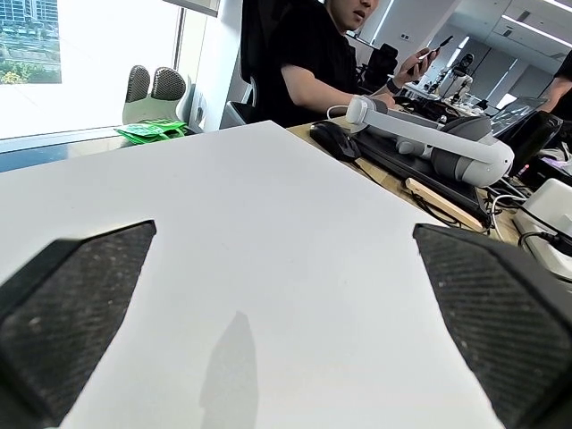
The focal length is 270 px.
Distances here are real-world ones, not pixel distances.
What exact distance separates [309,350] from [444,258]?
0.380 ft

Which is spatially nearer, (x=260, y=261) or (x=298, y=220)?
(x=260, y=261)

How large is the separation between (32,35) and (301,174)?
51.89 inches

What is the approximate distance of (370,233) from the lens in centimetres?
29.4

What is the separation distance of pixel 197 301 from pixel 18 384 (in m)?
0.12

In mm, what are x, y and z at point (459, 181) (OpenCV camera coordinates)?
(328, -75, 508)

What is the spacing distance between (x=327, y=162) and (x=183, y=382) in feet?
1.15

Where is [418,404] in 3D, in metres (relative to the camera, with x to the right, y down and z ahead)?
(0.080, 0.109, 0.161)

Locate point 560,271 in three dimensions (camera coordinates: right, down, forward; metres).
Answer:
(0.386, 0.069, 0.375)

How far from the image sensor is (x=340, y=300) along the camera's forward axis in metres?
0.20

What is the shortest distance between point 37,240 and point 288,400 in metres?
0.17

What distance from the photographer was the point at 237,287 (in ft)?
0.59

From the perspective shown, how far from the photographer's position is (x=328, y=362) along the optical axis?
16.2 centimetres

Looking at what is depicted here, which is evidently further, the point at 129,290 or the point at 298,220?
the point at 298,220

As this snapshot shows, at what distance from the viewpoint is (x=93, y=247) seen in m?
0.07

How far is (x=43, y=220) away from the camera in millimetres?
168

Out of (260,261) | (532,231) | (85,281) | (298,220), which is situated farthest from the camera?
(532,231)

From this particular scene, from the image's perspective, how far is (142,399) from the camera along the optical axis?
4.64 inches

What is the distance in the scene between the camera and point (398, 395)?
16.1 centimetres

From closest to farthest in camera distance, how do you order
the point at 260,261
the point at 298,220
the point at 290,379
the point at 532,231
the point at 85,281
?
the point at 85,281
the point at 290,379
the point at 260,261
the point at 298,220
the point at 532,231

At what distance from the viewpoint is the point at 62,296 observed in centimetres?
5.6

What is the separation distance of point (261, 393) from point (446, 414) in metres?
0.12
